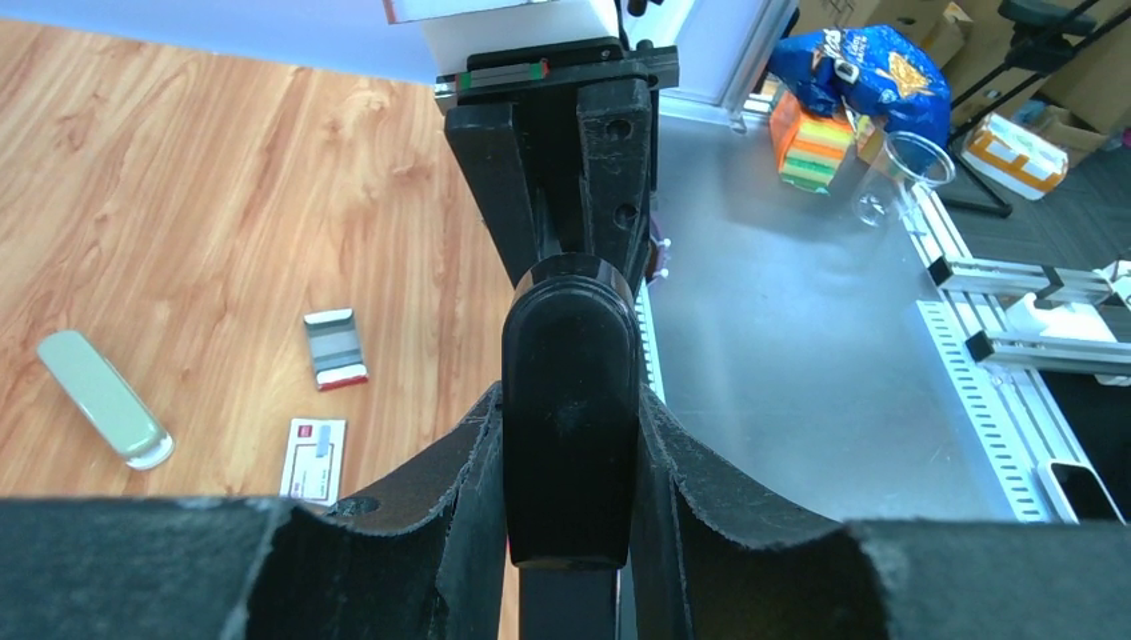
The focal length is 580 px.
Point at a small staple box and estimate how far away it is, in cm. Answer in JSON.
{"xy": [334, 348], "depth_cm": 47.6}
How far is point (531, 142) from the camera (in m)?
0.20
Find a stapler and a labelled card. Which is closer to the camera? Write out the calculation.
Stapler: at (104, 396), depth ≈ 38.0 cm
Labelled card: at (315, 460), depth ≈ 41.8 cm
Compare the depths: 38.0 < 41.8
Answer: stapler
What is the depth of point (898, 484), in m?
0.53
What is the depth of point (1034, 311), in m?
0.69
